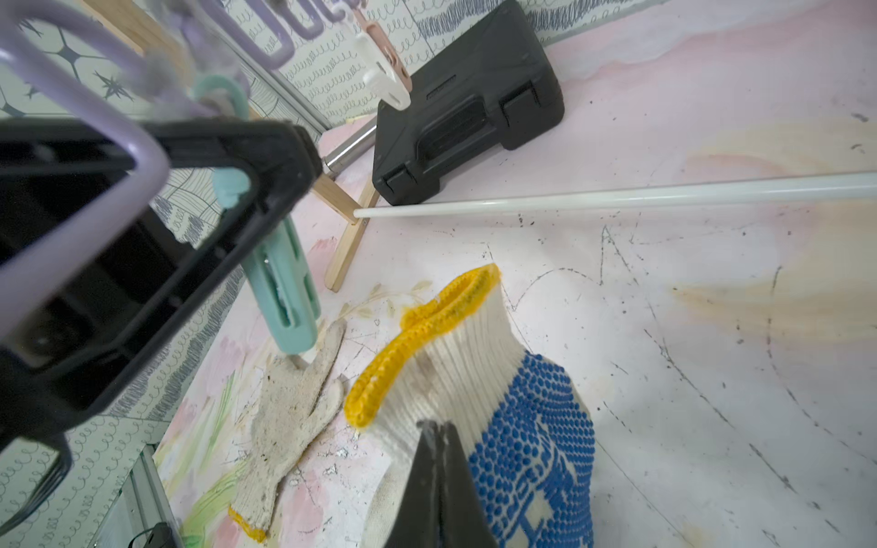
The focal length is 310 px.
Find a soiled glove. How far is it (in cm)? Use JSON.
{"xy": [290, 421], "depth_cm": 36.0}
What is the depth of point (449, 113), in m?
0.359
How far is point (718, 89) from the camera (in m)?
0.255
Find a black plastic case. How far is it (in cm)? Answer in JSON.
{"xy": [485, 96], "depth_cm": 32.7}
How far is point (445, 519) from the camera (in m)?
0.062
